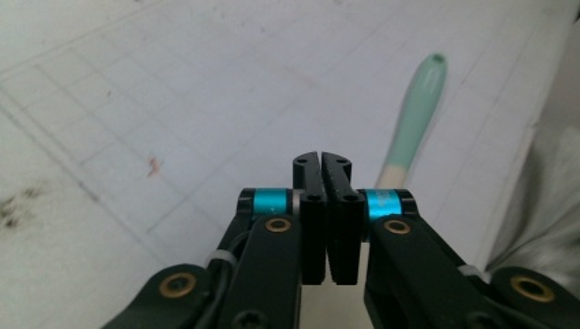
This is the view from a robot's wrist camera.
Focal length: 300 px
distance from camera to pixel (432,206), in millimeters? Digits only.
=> 147
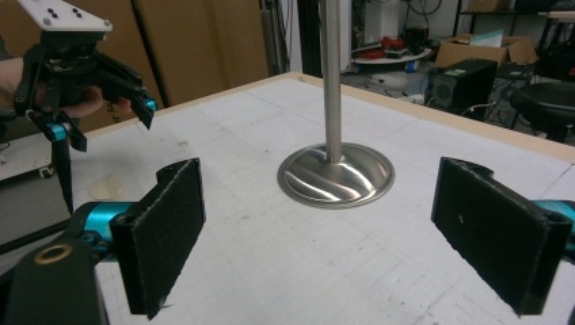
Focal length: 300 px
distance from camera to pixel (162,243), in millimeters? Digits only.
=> 72
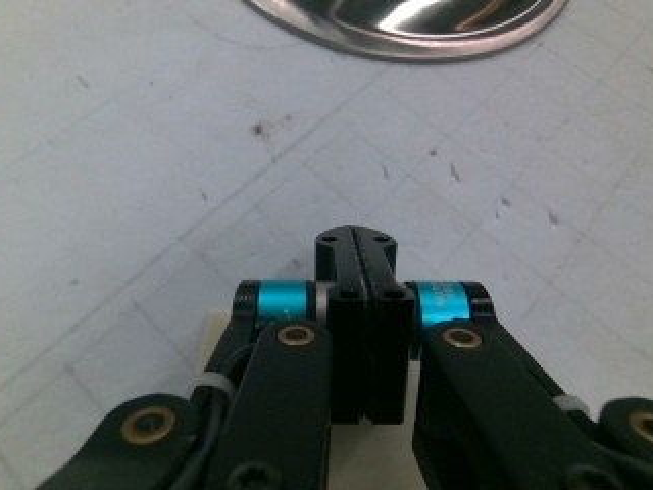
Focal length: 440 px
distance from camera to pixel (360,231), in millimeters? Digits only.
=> 95
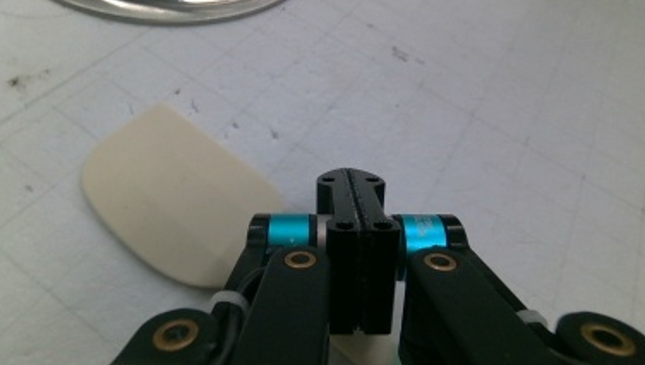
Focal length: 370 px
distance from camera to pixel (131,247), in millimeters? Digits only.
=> 99
